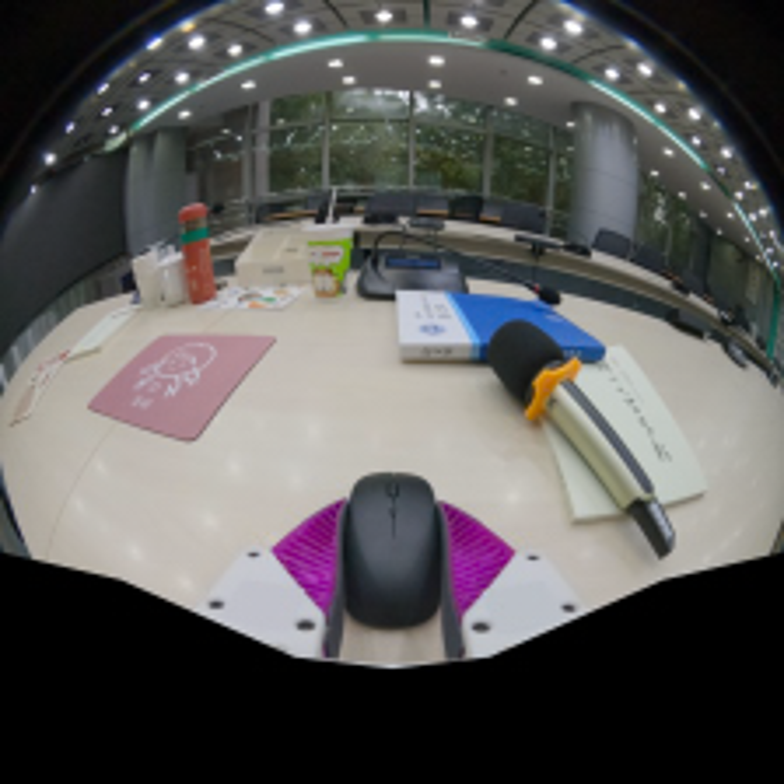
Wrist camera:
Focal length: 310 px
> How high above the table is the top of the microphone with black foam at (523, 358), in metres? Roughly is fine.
Its top is 0.07 m up.
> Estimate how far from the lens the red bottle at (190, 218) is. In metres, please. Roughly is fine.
0.44 m, roughly.
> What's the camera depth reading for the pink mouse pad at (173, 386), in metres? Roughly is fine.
I'd say 0.31 m.
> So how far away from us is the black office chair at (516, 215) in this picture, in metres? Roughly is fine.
The camera is 2.61 m from the black office chair at (516, 215).
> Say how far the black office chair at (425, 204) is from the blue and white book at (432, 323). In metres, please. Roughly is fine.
That's roughly 4.37 m.
